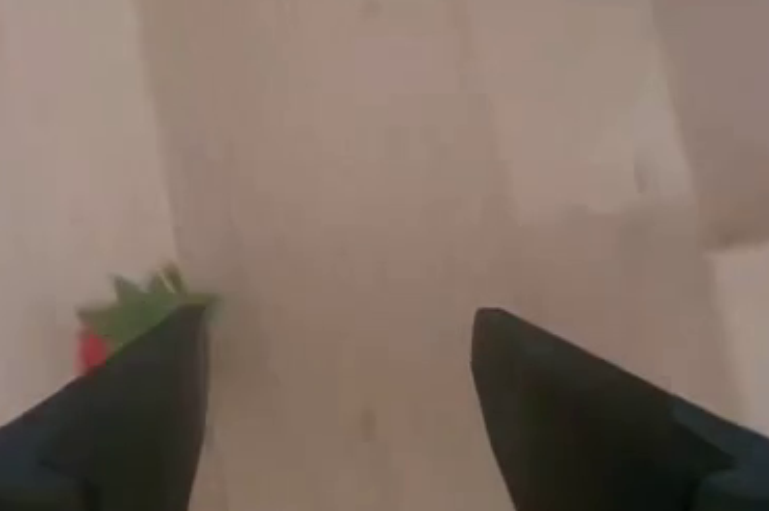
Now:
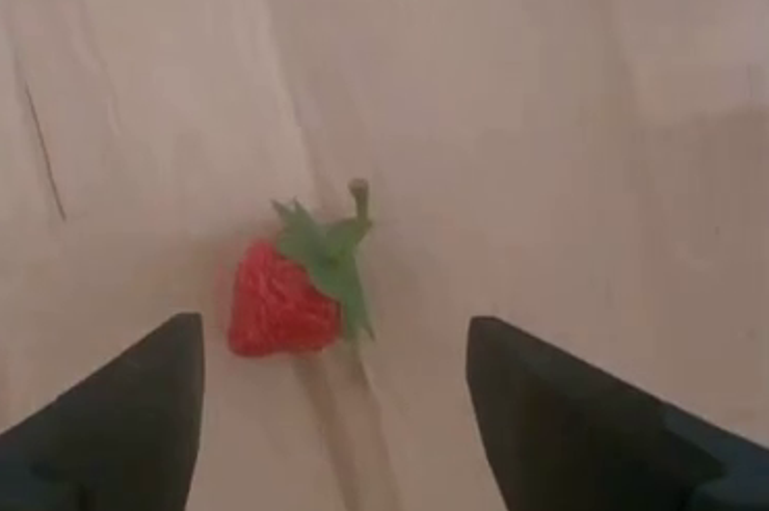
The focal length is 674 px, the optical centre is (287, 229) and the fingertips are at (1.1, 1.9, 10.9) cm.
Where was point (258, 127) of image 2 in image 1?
[136, 214]
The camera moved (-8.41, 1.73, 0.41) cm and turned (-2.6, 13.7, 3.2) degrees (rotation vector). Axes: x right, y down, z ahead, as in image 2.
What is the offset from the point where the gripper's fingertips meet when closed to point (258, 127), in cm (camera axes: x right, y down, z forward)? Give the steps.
Match in image 1: (136, 214)
Lens distortion: small
Without the rotation = (136, 214) rotated by (2.6, -13.7, -3.2) degrees = (-49, 195)
Shift in x = -49 − 258 = -307 px
Pixels from centre = -49 − 287 = -336 px
Depth = (focal length × move right − pixels from centre × move ahead) ÷ shift = (674 × (-8.41) − (-336) × 0.41) ÷ (-307) = (-5668.34 − (-137.76)) ÷ (-307) = -5530.58 ÷ (-307) = 18.0 cm
Right of the camera = (x − centre x) × depth ÷ focal length = (258 − 287) × 18.0 ÷ 674 = -0.8 cm
Down from the camera = (y − centre y) × depth ÷ focal length = (127 − 229) × 18.0 ÷ 674 = -2.7 cm
Offset = (right, down, depth) − fingertips = (-0.8, -2.7, 18.0) − (1.1, 1.9, 10.9) = (-1.9, -4.6, 7.1) cm
Between the fingers? no
